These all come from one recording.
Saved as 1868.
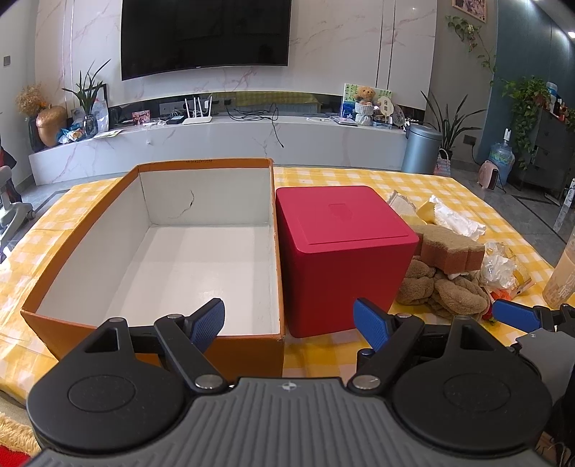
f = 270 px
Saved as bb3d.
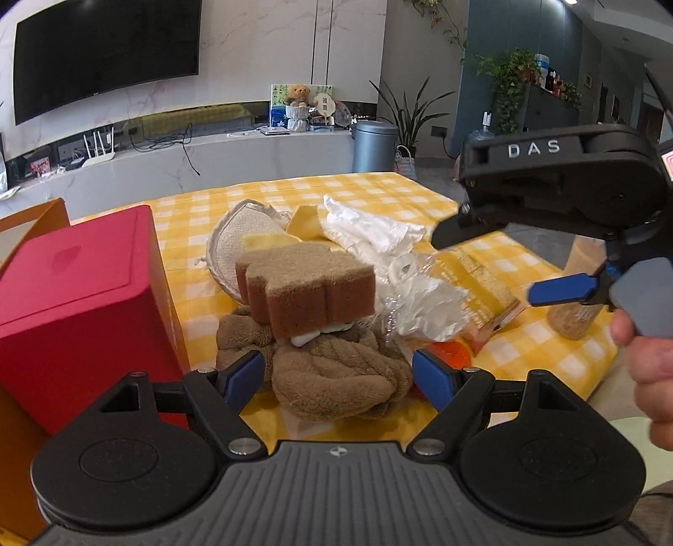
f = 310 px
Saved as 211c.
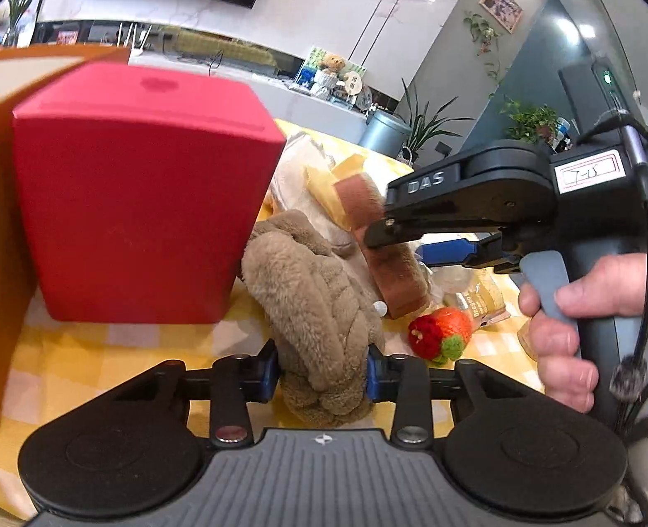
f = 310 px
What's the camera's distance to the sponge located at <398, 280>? 0.20 m
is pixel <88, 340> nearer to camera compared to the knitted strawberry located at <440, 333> Yes
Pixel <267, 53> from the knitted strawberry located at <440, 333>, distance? 1.77 m
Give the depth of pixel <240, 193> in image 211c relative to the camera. 0.12 m
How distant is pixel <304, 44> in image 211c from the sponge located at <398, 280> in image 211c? 1.76 m
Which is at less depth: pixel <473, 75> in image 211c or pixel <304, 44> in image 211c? Pixel <304, 44> in image 211c
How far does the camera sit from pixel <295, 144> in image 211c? 0.28 m
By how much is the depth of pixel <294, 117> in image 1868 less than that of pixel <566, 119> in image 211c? 0.50 m
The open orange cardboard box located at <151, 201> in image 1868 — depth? 0.39 m
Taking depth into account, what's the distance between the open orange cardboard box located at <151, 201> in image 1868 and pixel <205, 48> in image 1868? 1.49 m
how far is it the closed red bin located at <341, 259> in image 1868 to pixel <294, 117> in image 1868 1.68 m
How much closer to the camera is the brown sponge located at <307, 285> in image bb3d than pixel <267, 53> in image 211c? 1.26 m
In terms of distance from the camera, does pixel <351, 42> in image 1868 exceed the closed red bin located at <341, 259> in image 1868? Yes
